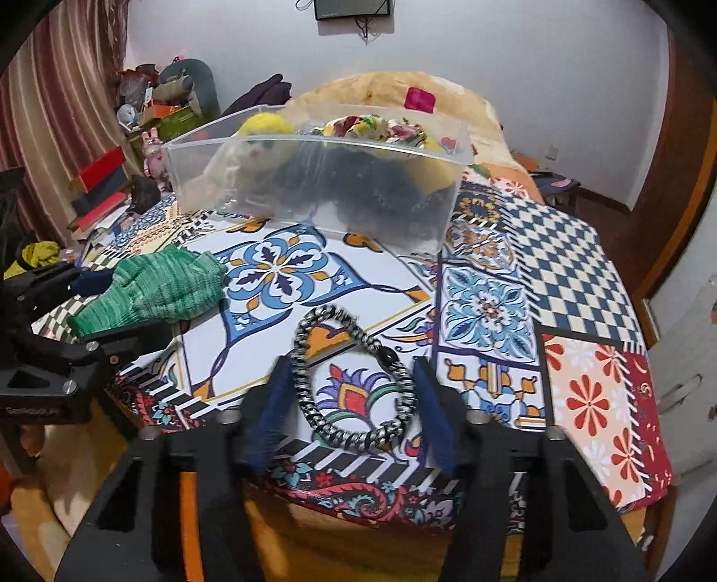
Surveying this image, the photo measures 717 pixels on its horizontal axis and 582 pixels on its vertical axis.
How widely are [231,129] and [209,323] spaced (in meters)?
0.235

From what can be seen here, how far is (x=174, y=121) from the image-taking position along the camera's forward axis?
111.9 cm

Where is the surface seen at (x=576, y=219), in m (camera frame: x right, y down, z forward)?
(0.265, -0.092, 0.235)

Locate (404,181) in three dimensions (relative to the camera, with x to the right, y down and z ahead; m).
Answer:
(0.032, -0.069, 0.153)

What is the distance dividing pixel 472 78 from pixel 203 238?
5.331 ft

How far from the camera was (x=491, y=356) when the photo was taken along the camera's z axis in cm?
13.1

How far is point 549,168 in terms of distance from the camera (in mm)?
1306

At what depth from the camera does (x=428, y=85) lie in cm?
61.4

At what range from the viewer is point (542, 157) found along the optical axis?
1.269 m

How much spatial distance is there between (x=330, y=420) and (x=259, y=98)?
1034 mm

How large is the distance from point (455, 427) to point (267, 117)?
22.2 cm

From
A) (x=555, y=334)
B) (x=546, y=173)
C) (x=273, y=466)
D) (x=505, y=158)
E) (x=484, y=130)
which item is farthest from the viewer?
(x=546, y=173)

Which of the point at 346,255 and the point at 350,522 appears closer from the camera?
the point at 350,522

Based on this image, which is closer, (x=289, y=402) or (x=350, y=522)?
(x=350, y=522)

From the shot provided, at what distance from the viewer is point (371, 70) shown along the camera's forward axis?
1147 mm

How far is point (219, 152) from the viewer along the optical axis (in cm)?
17.4

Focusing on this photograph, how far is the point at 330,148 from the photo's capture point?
0.495 feet

